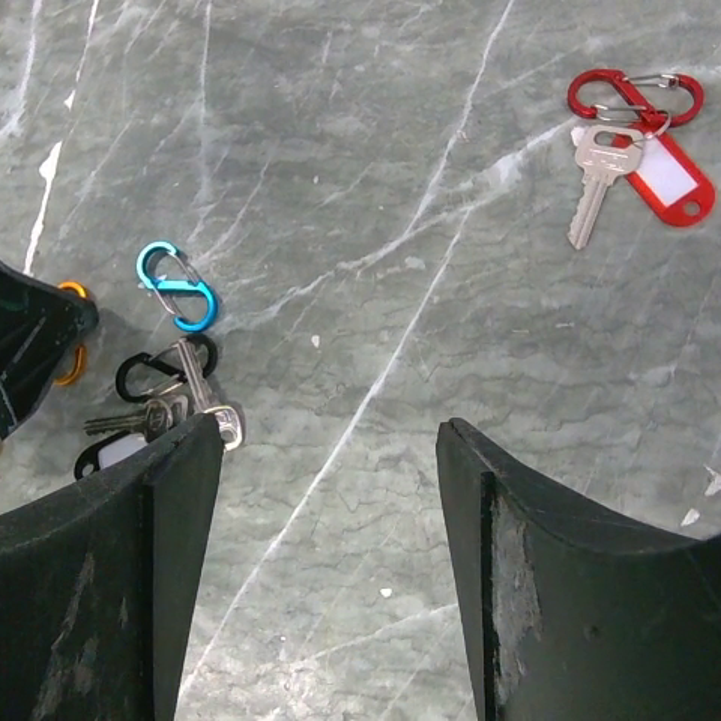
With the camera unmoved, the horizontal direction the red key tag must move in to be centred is left.
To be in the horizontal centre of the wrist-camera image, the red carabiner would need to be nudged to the left.
